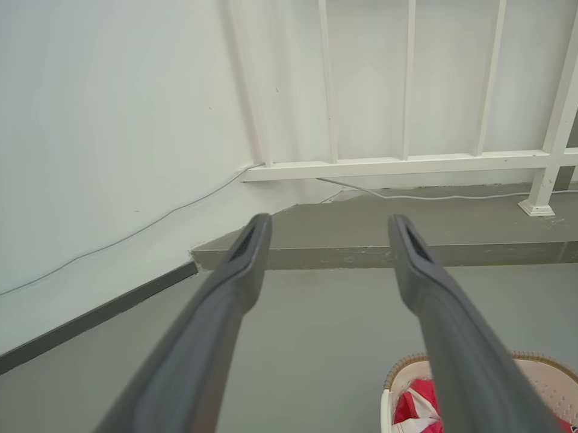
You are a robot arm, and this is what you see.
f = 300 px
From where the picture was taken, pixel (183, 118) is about 71.7 centimeters away.
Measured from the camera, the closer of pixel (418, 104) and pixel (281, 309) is pixel (281, 309).
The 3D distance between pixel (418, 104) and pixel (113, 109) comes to 81.8 centimeters.
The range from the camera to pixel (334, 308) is 70.4 centimeters.
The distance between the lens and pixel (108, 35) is 58.2 centimeters.
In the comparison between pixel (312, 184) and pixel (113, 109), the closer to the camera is pixel (113, 109).
